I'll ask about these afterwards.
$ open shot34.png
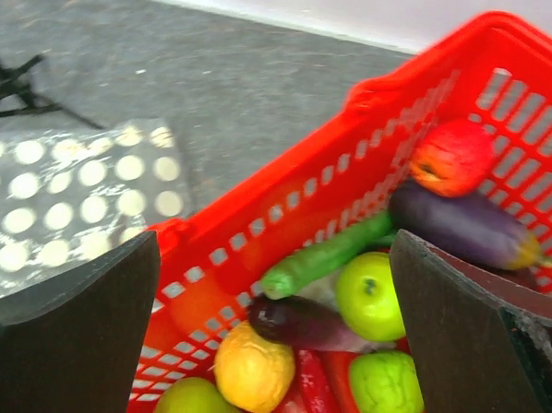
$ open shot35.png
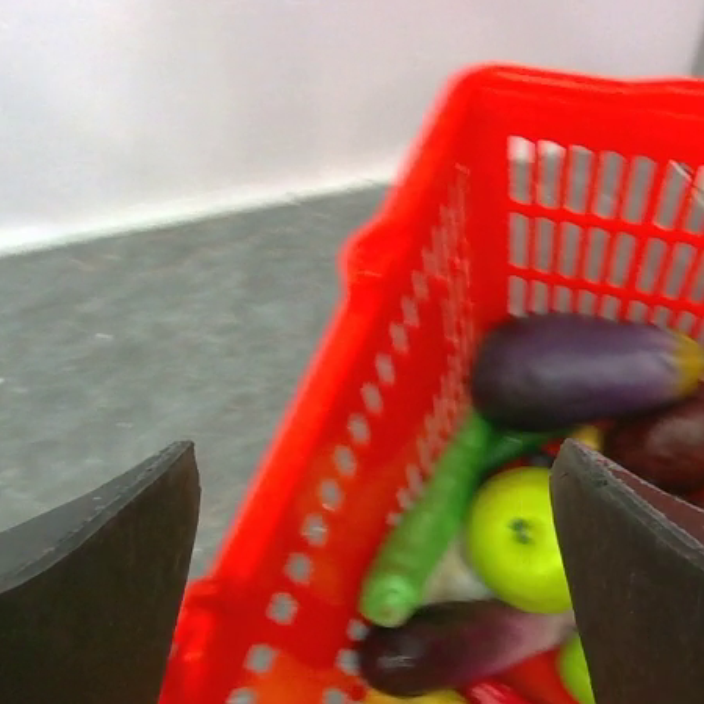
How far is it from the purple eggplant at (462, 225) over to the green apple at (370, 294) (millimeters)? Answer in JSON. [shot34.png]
{"answer_mm": 113}
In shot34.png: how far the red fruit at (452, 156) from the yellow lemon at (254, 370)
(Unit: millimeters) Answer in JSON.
{"answer_mm": 245}
